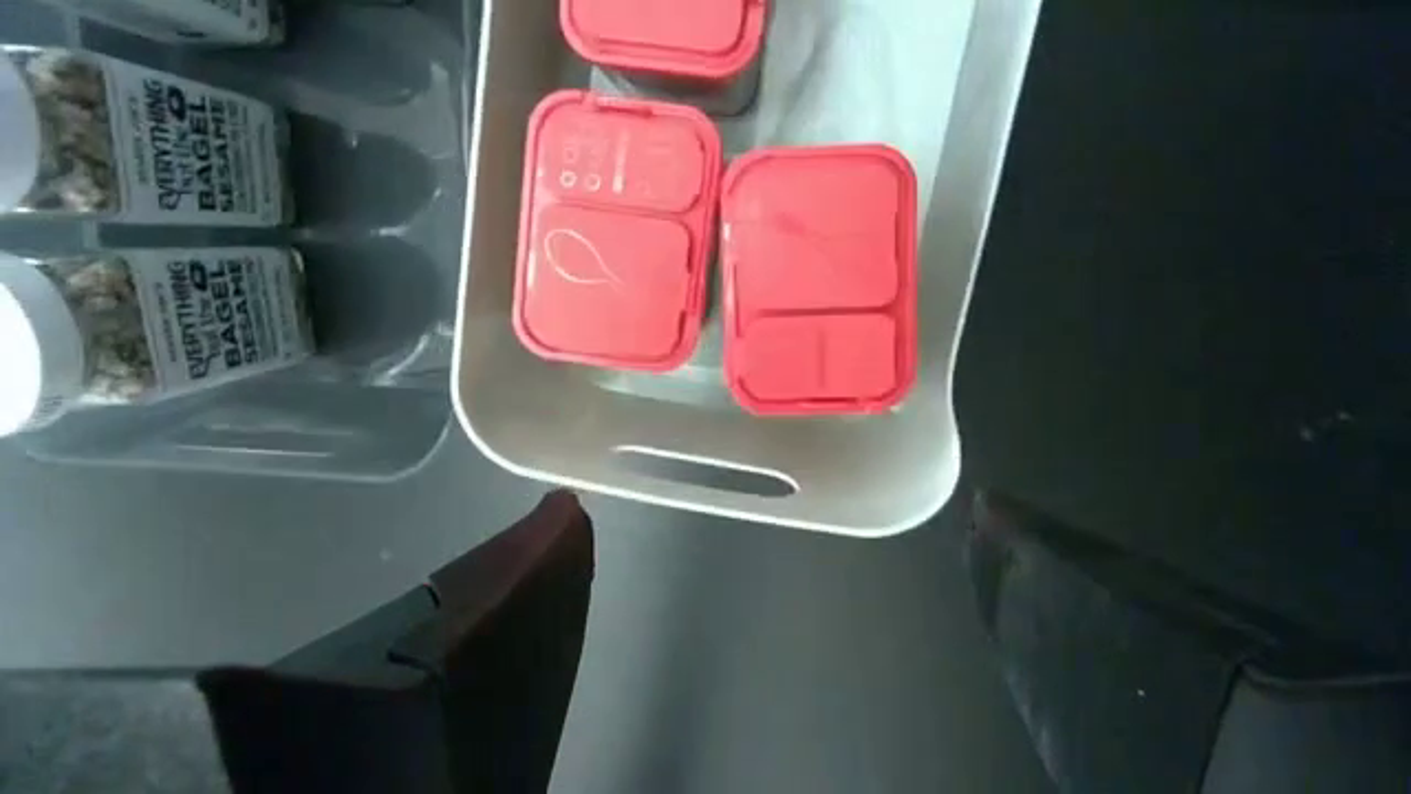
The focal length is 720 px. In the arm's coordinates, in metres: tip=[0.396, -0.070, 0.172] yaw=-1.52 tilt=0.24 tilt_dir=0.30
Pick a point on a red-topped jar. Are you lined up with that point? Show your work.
Red-topped jar: pixel (673, 47)
Spot straight below the gripper: (769, 413)
Error right in the picture: about -0.022 m
Error up in the picture: about 0.093 m
Picture right, in the arm's axes = (cos(yaw), sin(yaw)) = (cos(-1.52), sin(-1.52)) = (0.051, -0.999)
Picture up, in the arm's axes = (-sin(yaw), cos(yaw)) = (0.999, 0.051)
Move = error right * picture right + error up * picture up = -0.022 * (0.051, -0.999) + 0.093 * (0.999, 0.051) = (0.092, 0.027) m
Goal = tip + move = (0.396, -0.070) + (0.092, 0.027) = (0.488, -0.043) m
Length of the move = sqrt(0.092^2 + 0.027^2) = 0.096 m
Lined up (within 0.02 m)? 0.096 >= 0.02, so no
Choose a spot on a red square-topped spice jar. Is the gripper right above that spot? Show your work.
Red square-topped spice jar: pixel (821, 199)
Spot straight below the gripper: (769, 413)
Error right in the picture: about 0.012 m
Error up in the picture: about 0.060 m
Picture right, in the arm's axes = (cos(yaw), sin(yaw)) = (cos(-1.52), sin(-1.52)) = (0.051, -0.999)
Picture up, in the arm's axes = (-sin(yaw), cos(yaw)) = (0.999, 0.051)
Move = error right * picture right + error up * picture up = 0.012 * (0.051, -0.999) + 0.060 * (0.999, 0.051) = (0.061, -0.009) m
Goal = tip + move = (0.396, -0.070) + (0.061, -0.009) = (0.457, -0.079) m
Length of the move = sqrt(0.061^2 + (-0.009)^2) = 0.062 m
Lined up (within 0.02 m)? 0.062 >= 0.02, so no
